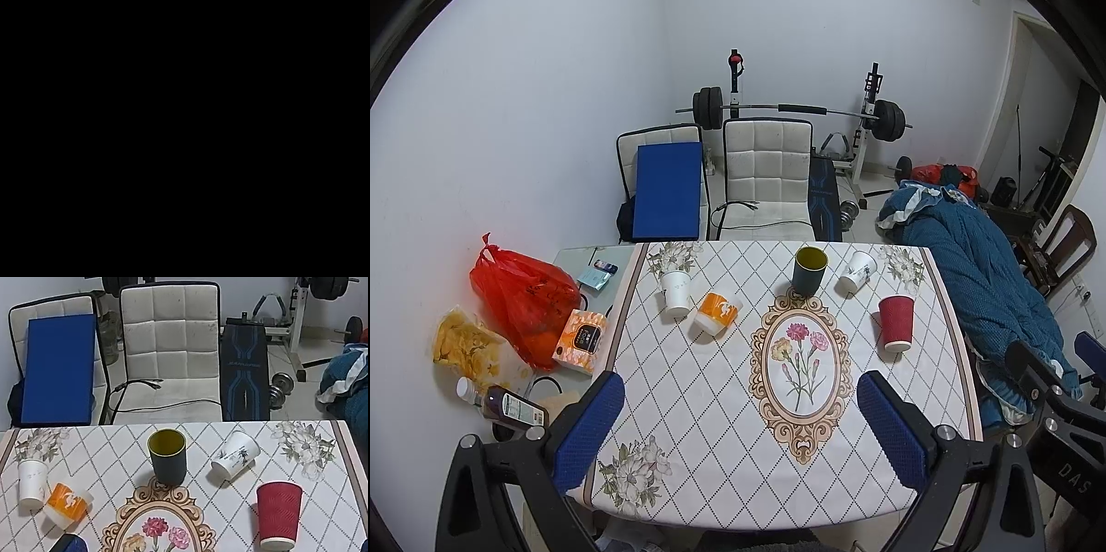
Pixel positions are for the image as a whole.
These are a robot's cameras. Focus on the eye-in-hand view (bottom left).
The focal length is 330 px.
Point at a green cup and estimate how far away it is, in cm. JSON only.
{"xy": [167, 456], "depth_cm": 57.9}
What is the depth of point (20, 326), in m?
1.12
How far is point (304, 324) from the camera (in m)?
2.41
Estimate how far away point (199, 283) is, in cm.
116.2
